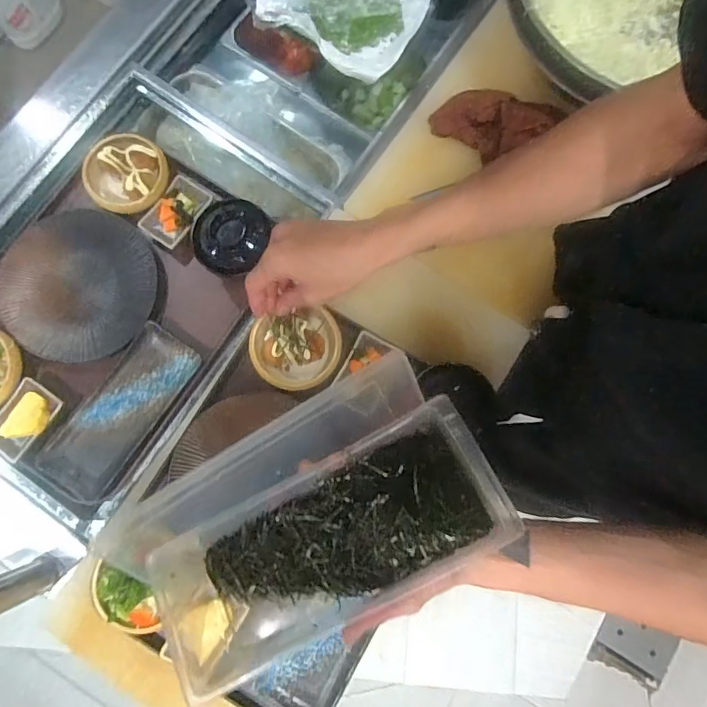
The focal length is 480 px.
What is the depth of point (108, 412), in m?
0.579
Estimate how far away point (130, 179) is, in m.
0.612
